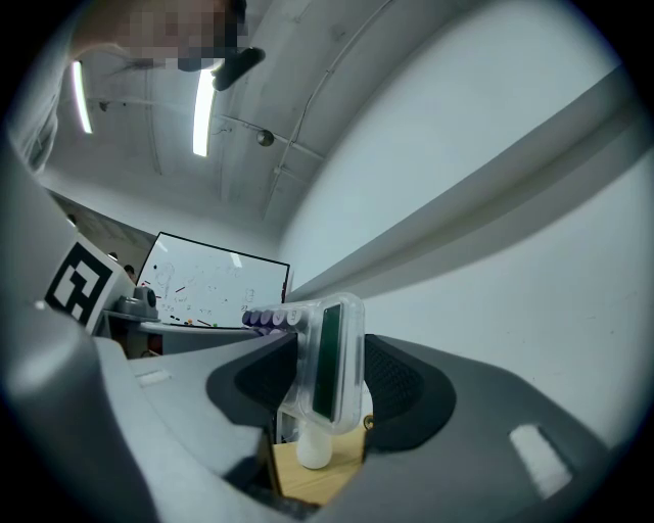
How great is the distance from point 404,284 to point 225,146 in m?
2.525

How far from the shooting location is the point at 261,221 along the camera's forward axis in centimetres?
267.6

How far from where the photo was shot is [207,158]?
176.5 centimetres

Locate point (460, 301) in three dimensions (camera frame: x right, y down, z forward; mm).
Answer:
(367, 121, 348)

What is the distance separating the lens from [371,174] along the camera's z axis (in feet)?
2.154

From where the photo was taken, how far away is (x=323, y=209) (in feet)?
3.591

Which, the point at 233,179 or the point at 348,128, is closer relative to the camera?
the point at 348,128

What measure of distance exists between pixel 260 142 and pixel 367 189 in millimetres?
1374

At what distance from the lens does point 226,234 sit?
228.3cm

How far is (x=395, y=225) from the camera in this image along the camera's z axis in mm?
456

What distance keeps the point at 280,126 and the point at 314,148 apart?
0.508 metres

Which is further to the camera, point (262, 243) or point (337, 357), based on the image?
point (262, 243)

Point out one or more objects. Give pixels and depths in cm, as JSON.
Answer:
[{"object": "display", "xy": [330, 361], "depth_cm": 8.5}]

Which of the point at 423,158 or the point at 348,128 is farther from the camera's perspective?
the point at 348,128

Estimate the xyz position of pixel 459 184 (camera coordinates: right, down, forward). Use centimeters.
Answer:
(32.3, -18.5, 29.5)

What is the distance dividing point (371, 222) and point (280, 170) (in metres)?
1.663

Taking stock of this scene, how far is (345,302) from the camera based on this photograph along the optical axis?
101mm

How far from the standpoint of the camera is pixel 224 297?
3.100 feet
